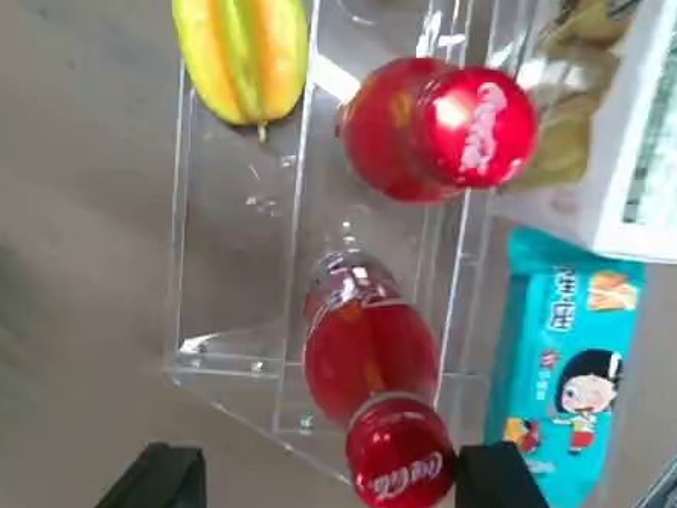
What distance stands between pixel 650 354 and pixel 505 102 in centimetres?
37.6

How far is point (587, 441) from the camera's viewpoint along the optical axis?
23.1cm

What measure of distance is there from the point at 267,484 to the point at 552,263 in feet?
0.985

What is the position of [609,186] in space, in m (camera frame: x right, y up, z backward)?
(0.071, 0.018, -0.151)

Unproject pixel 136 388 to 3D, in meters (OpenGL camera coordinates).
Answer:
(-0.139, -0.093, -0.411)

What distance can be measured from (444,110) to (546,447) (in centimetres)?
16.0

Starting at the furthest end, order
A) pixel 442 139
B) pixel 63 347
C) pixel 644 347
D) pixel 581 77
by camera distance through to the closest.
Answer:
pixel 644 347 > pixel 63 347 > pixel 581 77 > pixel 442 139

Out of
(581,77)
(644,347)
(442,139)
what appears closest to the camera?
(442,139)

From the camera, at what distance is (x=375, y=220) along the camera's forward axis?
40.0cm

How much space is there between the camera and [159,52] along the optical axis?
0.374m

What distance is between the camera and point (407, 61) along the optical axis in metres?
0.194

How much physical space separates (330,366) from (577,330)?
0.318 ft

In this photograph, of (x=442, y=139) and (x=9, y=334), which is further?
(x=9, y=334)

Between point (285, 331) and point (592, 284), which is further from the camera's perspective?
point (285, 331)

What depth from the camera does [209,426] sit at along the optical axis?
0.420 meters

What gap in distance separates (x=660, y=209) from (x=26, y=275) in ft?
1.238

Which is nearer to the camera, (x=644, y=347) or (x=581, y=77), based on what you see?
(x=581, y=77)

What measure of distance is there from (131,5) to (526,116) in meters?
0.313

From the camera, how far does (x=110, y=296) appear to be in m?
0.399

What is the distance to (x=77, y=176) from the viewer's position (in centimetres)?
38.4

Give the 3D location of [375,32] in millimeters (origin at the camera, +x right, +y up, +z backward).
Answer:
(24, 141, -379)

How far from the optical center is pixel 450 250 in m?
0.405

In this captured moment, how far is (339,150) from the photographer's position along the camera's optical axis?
390 mm
